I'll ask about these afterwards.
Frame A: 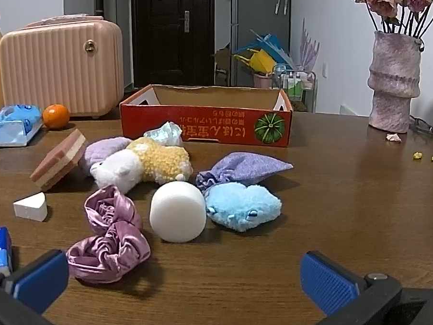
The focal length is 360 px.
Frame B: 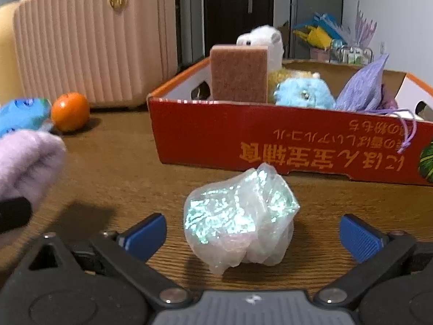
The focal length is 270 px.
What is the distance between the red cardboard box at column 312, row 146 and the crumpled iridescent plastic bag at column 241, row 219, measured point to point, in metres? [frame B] 0.118
